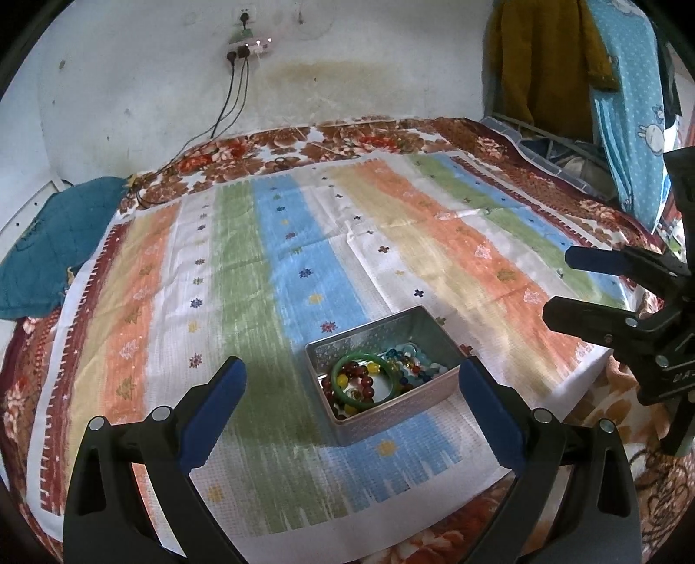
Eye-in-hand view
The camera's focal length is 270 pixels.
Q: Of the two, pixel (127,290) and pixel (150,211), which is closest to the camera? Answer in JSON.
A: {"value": "pixel (127,290)"}
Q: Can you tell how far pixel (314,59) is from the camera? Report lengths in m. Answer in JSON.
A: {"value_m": 0.739}
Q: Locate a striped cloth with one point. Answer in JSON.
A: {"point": [269, 269]}
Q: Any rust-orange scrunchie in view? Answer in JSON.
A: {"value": false}
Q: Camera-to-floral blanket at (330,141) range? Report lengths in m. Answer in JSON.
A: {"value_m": 0.879}
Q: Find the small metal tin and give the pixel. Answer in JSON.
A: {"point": [393, 417]}
